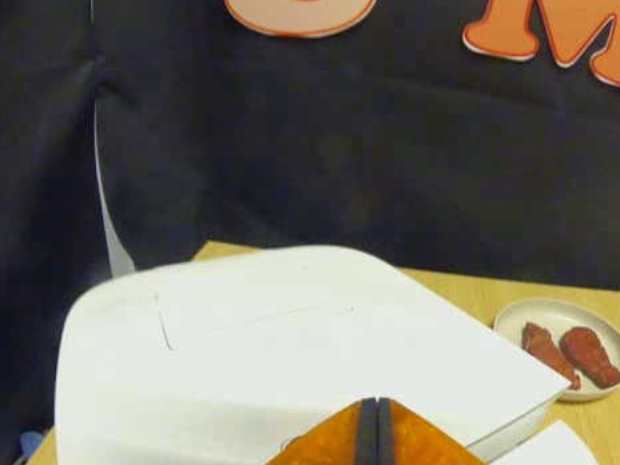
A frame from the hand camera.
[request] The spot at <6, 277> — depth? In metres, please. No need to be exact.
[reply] Approximately 0.60 m
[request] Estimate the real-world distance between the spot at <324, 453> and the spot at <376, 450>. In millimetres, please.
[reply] Approximately 15 mm
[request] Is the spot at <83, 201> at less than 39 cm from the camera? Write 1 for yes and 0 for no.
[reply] 0
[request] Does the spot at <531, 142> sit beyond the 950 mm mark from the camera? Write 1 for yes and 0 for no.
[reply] 0
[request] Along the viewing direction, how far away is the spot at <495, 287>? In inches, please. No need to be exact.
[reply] Approximately 25 in
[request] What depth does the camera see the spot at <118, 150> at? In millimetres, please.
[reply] Approximately 796 mm
